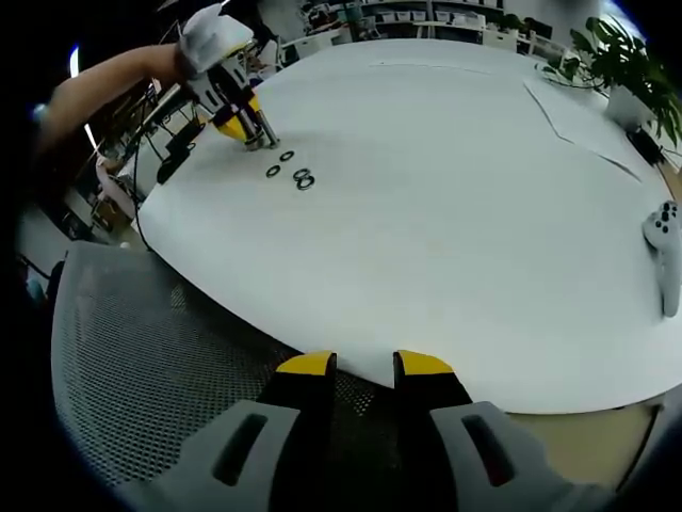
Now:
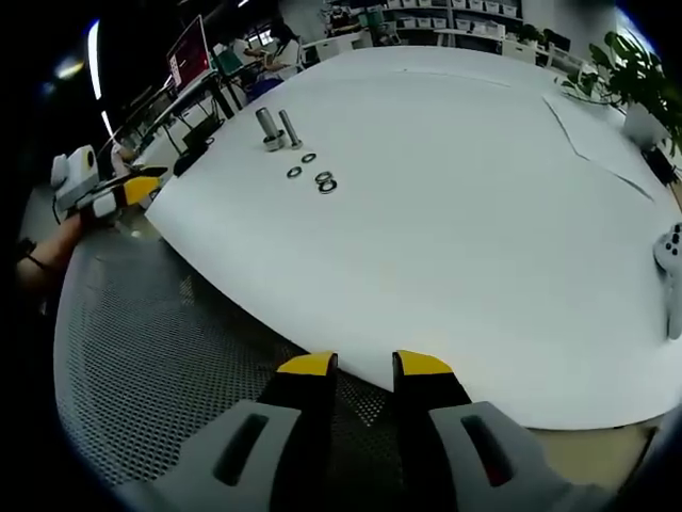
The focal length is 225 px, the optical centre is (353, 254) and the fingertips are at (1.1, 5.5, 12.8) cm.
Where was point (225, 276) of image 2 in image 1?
[213, 281]
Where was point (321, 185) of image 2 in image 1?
[299, 181]
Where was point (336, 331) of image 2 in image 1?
[328, 330]
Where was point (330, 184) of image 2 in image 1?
[308, 180]
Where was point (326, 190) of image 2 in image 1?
[304, 186]
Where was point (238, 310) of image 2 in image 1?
[229, 315]
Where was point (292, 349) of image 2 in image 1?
[287, 350]
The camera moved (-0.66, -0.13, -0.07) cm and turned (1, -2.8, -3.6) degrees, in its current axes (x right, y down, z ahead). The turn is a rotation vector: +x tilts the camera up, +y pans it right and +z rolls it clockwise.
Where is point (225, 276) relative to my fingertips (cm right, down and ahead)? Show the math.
Match in image 1: (213, 281)
Lens distortion: too large to triangulate
Depth ~ 18.9 cm
Right of the camera ~ -12.2 cm
Down from the camera ~ 2.1 cm
Offset = (right, down, depth) - fingertips = (-12.2, 2.1, 18.9) - (1.1, 5.5, 12.8) = (-13.3, -3.4, 6.1) cm
If I closed now, would that point be between the fingertips? no
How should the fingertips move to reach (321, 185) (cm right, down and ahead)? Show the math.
Match in image 1: (299, 181)
Lens distortion: small
With the camera's turn undone = (299, 181) rotated by (-1, 2.8, 3.6) degrees = (315, 183)
Parallax in x = 315 - 321 = -6 px, too small to triangulate
Depth ~ 22.2 cm
Right of the camera ~ -3.3 cm
Down from the camera ~ -7.2 cm
Offset = (right, down, depth) - fingertips = (-3.3, -7.2, 22.2) - (1.1, 5.5, 12.8) = (-4.4, -12.7, 9.4) cm
If I closed now, would that point be between the fingertips? no
